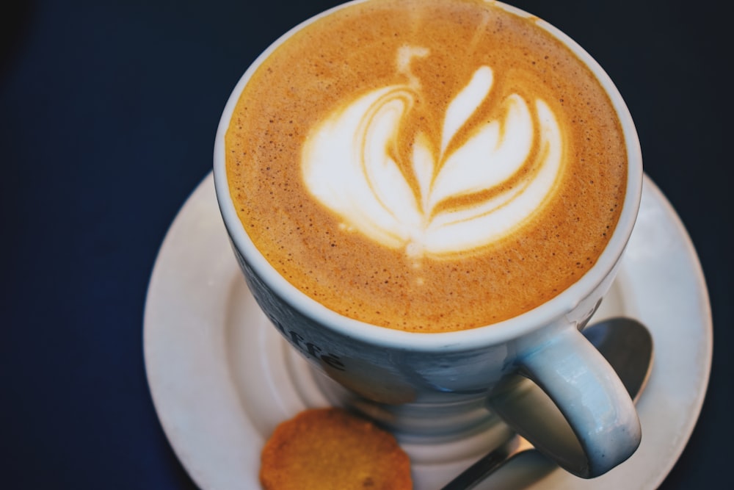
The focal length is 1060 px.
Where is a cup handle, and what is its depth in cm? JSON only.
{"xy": [569, 405], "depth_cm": 25.2}
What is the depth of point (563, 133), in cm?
28.6
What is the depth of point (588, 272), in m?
0.259
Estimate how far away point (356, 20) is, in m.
0.310
